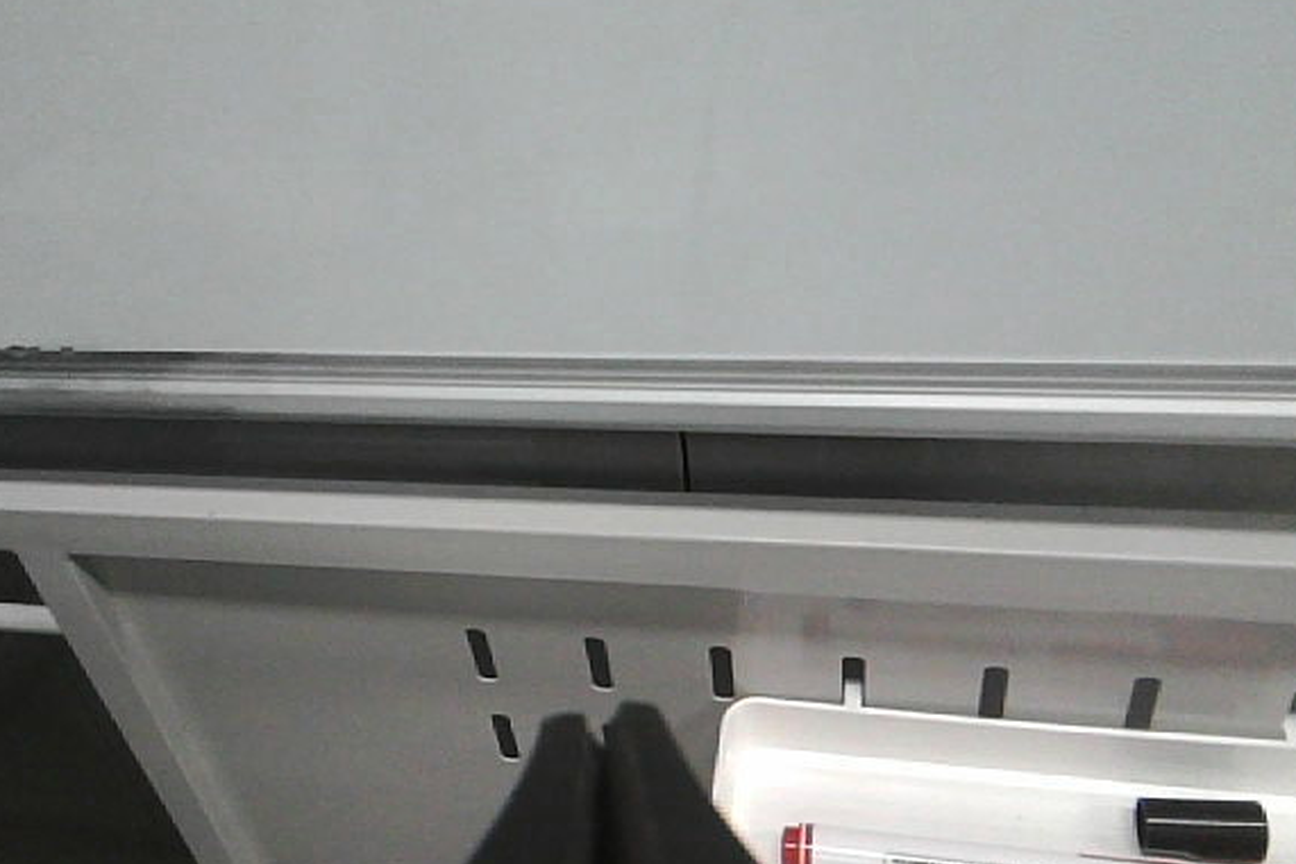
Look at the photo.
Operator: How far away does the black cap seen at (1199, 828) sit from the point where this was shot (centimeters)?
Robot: Around 31 centimeters.
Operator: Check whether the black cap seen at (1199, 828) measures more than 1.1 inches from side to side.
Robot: No
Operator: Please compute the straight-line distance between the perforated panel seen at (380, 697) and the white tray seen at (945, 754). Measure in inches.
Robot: Around 7 inches.
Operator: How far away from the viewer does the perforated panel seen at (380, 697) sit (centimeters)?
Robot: It's about 39 centimeters away.
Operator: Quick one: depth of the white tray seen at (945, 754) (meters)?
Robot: Close to 0.33 meters.
